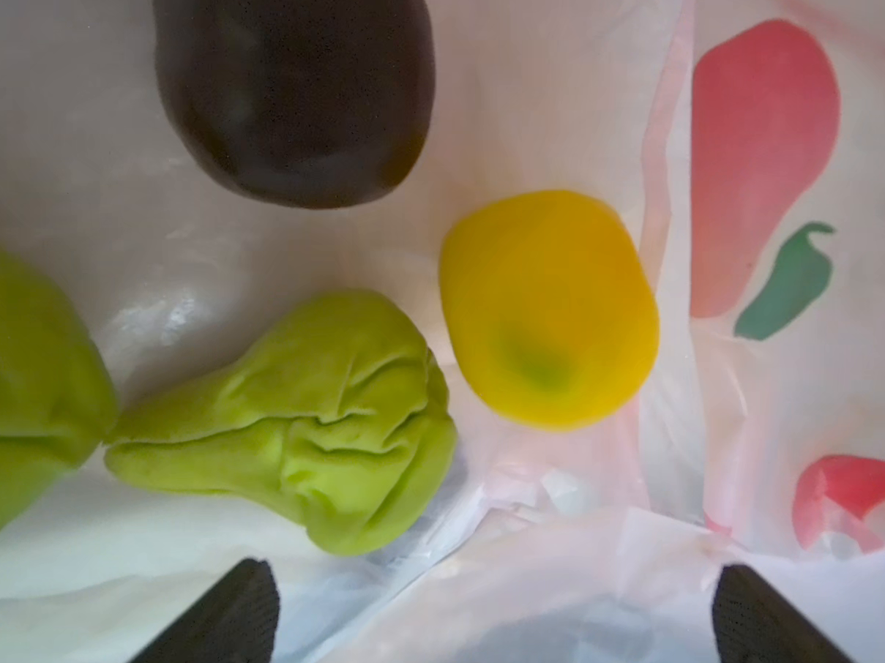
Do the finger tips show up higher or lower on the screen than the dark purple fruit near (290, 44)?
lower
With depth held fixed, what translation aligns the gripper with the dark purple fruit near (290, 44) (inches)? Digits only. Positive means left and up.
1.5, 3.5
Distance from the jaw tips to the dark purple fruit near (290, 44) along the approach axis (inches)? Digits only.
1.5
